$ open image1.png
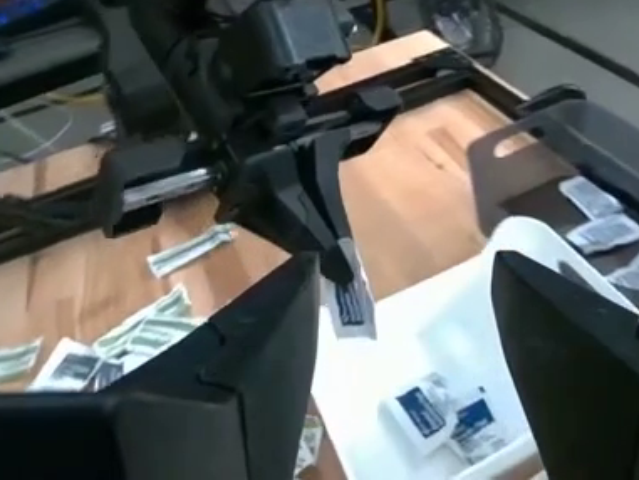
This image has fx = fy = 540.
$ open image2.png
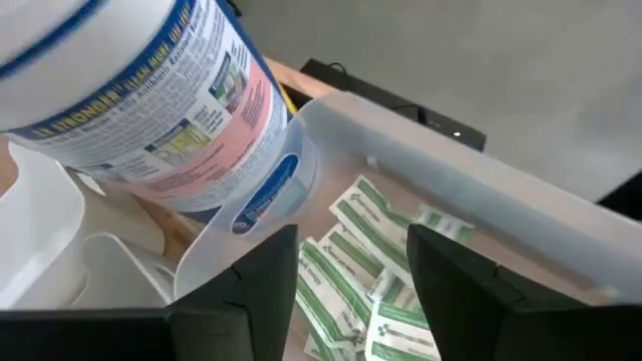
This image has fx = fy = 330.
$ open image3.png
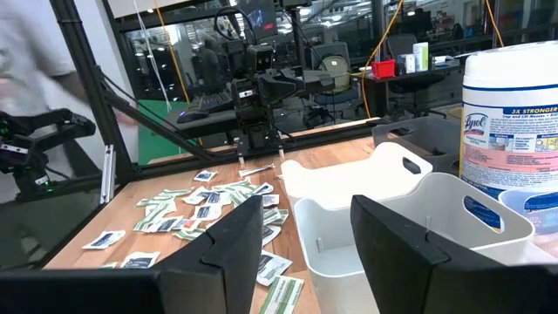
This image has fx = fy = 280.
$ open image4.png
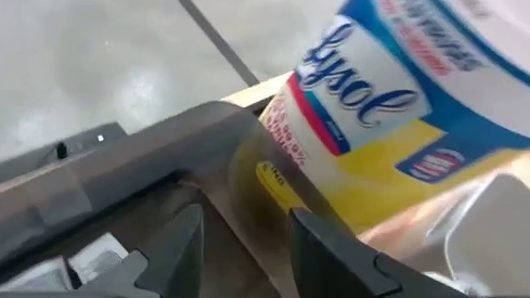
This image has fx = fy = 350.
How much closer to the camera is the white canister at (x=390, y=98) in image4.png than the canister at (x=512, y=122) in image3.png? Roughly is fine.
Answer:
0.15 meters
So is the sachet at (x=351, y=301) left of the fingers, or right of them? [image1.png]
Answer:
left
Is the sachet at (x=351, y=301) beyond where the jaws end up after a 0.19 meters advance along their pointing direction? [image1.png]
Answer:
no
